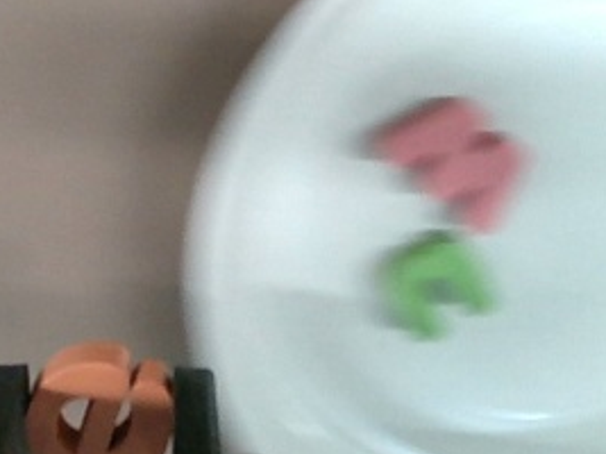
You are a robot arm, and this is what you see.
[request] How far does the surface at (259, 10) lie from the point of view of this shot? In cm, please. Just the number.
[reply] 20.8
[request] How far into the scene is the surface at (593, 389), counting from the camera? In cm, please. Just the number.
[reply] 26.7
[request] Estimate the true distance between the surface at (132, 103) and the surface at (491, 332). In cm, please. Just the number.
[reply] 11.6
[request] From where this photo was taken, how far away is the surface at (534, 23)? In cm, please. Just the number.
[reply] 21.8
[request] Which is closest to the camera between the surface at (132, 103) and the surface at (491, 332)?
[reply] surface at (132, 103)
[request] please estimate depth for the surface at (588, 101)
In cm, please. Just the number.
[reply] 23.0
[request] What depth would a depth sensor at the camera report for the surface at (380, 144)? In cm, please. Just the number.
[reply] 22.3
